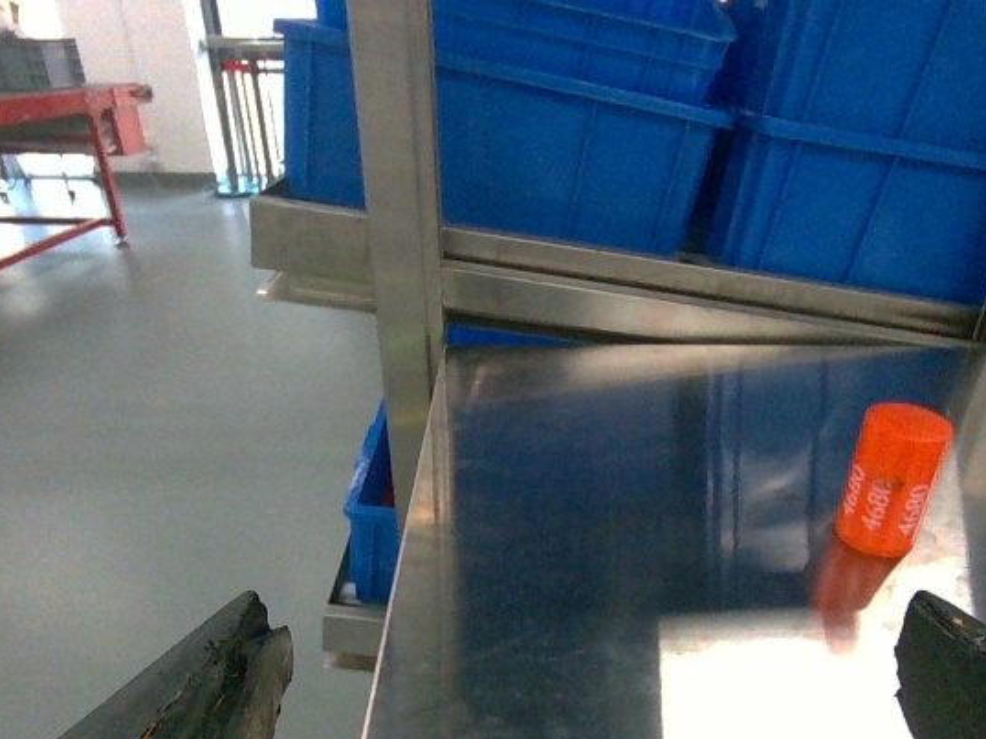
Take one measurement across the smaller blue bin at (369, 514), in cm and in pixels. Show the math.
Actual span ≈ 22.9 cm
Opposite edges: (362, 445), (379, 601)
Apparent span = √((379 − 362)² + (601 − 445)²) = 157 px
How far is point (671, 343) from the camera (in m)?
0.758
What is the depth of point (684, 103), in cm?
74.7
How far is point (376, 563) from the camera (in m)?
1.011
